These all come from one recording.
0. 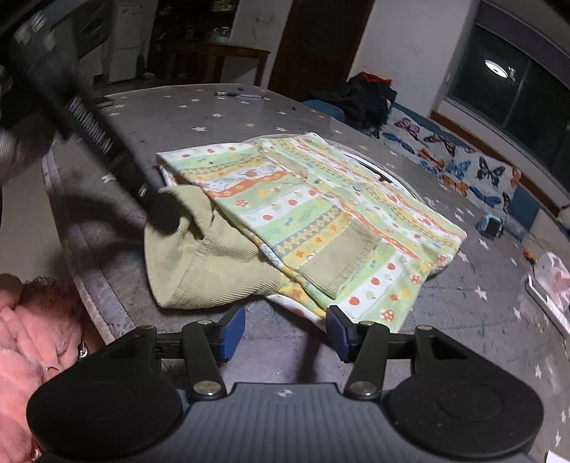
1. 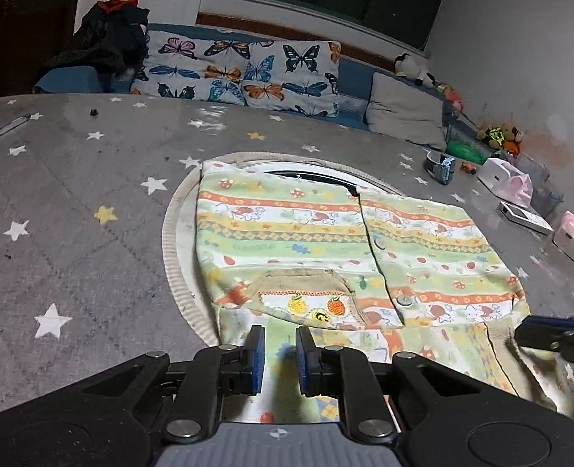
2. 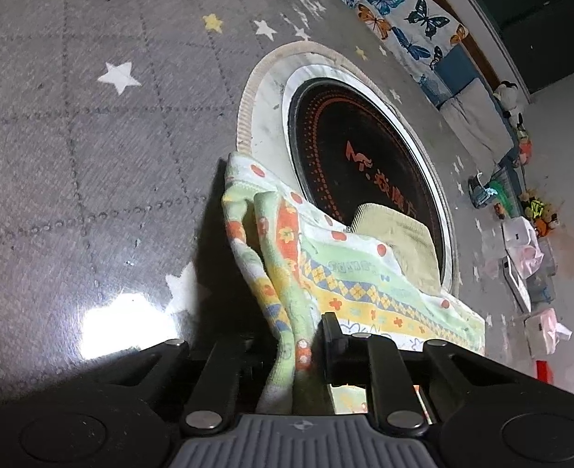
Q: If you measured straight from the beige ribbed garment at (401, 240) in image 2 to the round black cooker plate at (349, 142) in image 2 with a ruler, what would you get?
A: 10.1cm
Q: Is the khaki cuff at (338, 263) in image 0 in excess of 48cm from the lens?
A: nope
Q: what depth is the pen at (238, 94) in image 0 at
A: 64.5cm
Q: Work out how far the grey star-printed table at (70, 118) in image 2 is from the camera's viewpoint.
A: 13.4cm
